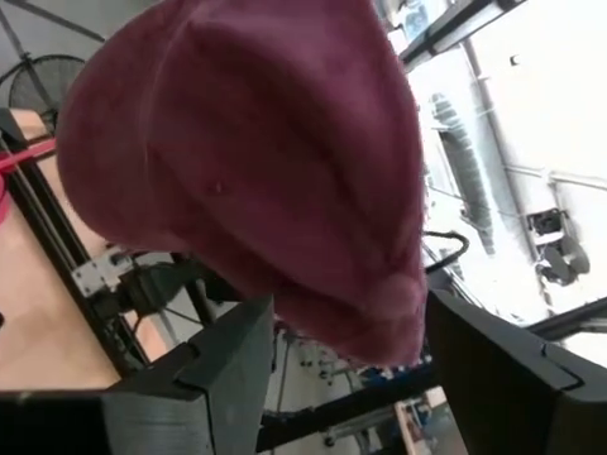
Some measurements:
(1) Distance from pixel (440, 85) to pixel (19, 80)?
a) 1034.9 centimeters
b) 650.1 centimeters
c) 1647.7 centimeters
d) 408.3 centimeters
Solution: d
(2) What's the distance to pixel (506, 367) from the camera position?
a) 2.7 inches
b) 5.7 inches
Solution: a
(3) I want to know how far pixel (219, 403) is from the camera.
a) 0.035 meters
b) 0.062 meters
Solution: b
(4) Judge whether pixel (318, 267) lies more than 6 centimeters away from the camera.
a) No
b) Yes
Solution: b
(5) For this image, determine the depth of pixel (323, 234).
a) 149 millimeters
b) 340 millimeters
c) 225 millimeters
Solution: a
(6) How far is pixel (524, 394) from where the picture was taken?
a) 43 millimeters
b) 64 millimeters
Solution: b
